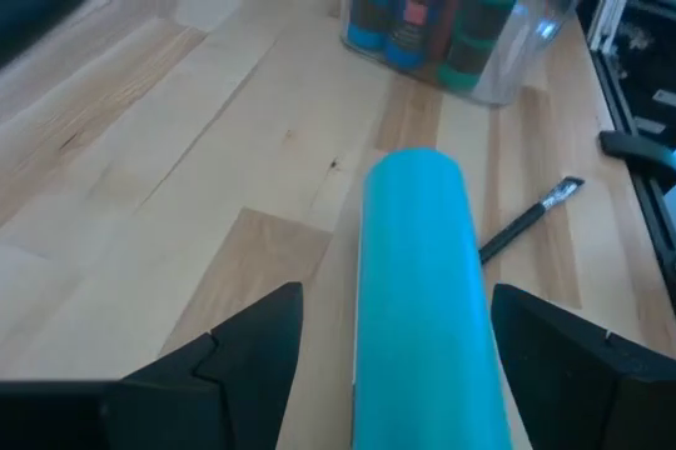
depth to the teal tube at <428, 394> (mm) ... 116
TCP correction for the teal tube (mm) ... 10 to the right, then 29 down
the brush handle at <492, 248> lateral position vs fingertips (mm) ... 59 to the right
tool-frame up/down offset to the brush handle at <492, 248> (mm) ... 28 down
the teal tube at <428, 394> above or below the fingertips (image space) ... below
